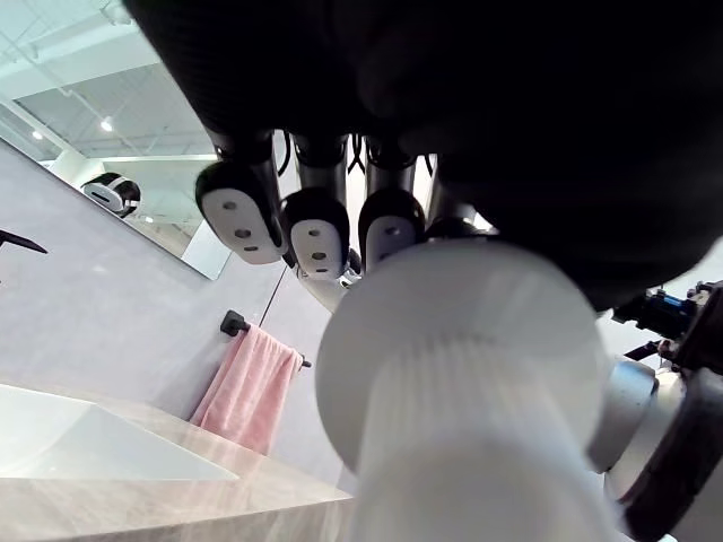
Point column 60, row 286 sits 20.3 inches from the camera.
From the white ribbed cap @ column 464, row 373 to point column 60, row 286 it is 26.3 inches.
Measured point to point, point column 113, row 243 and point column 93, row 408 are 10.3 inches apart.
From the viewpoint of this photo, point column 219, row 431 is 30.0 inches away.
